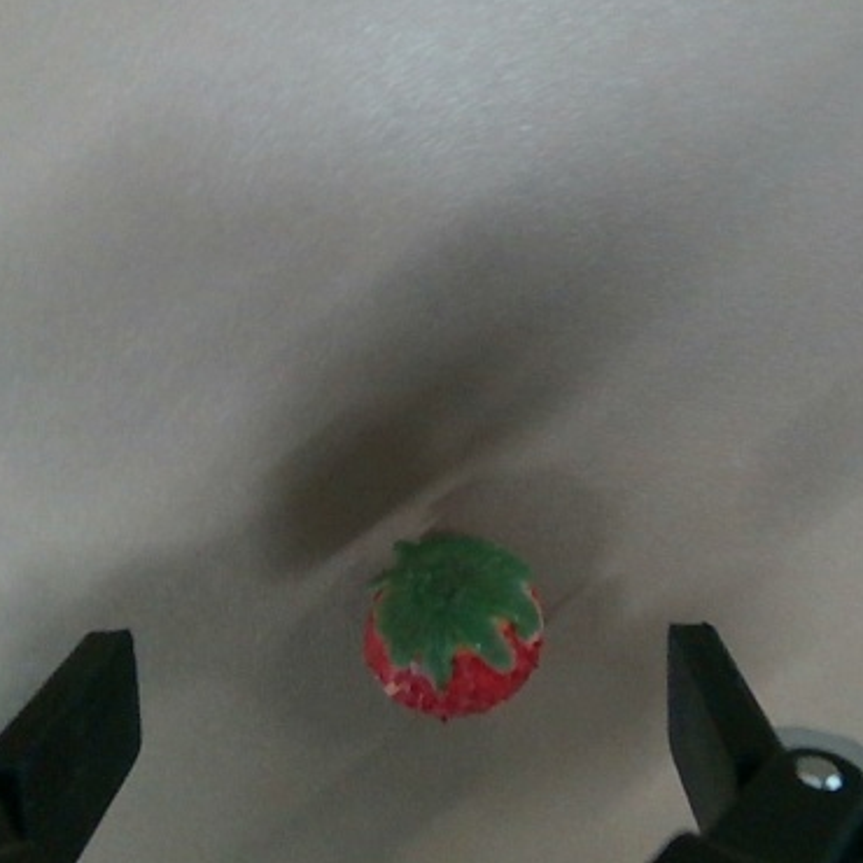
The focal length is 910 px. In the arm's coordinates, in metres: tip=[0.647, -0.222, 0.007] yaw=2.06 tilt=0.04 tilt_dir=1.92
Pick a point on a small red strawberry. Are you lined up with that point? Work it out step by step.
Small red strawberry: at (453, 640)
Where the gripper would land: (403, 640)
Error right in the picture ≈ 0.009 m
Error up in the picture ≈ 0.002 m
Picture right, in the arm's axes = (cos(yaw), sin(yaw)) = (cos(2.06), sin(2.06)) = (-0.470, 0.883)
Picture up, in the arm's axes = (-sin(yaw), cos(yaw)) = (-0.883, -0.470)
Move = error right × picture right + error up × picture up = 0.009 × (-0.470, 0.883) + 0.002 × (-0.883, -0.470) = (-0.006, 0.007) m
Target = tip + move = (0.647, -0.222) + (-0.006, 0.007) = (0.641, -0.215) m
Length of the move = √((-0.006)² + 0.007²) = 0.009 m
Lined up (within 0.02 m)? 0.009 < 0.02, so yes
